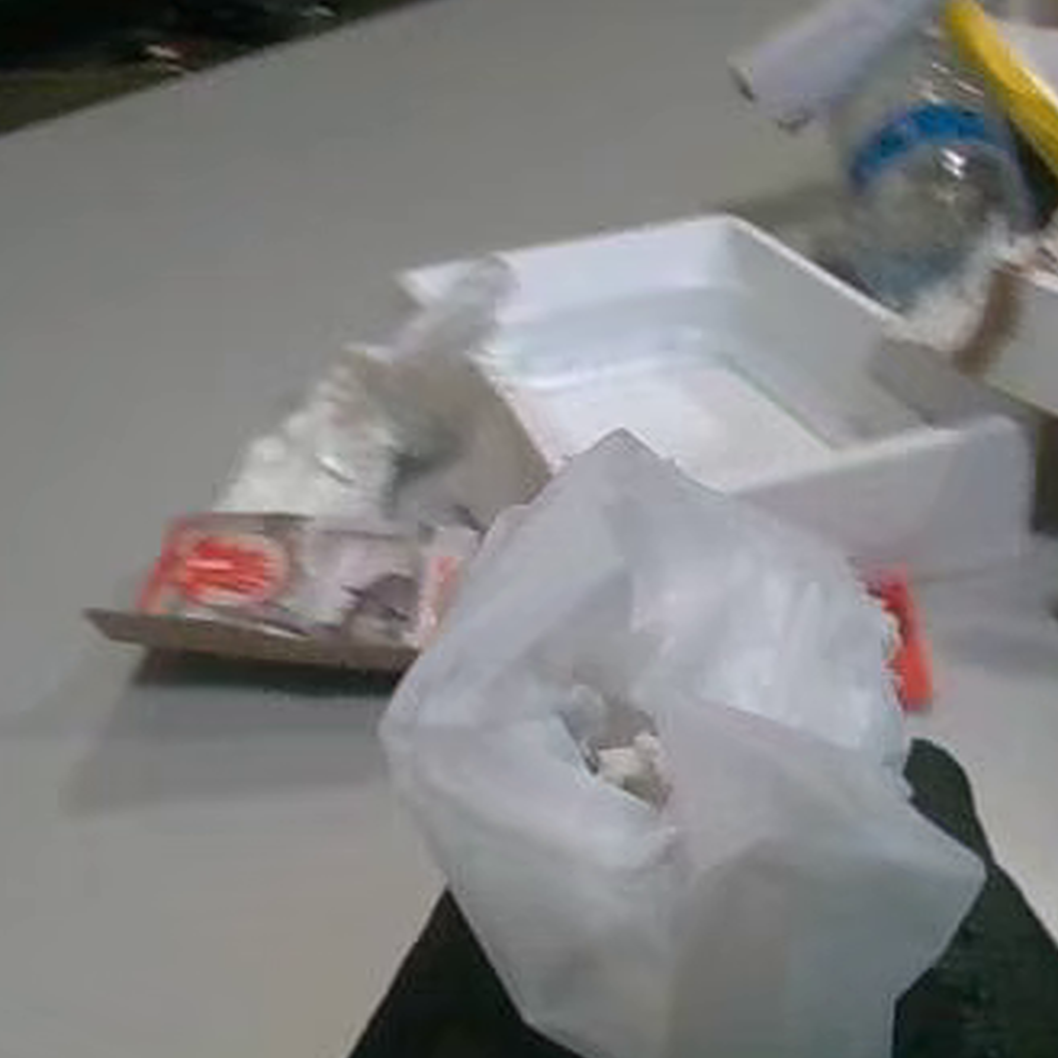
What width must the gripper clear to close on the white plastic wrapper at (647, 741)?
=> It's about 1.4 inches across.
How far is the white plastic wrapper at (647, 741) from where the picture was taken?
=> 2.7 inches.
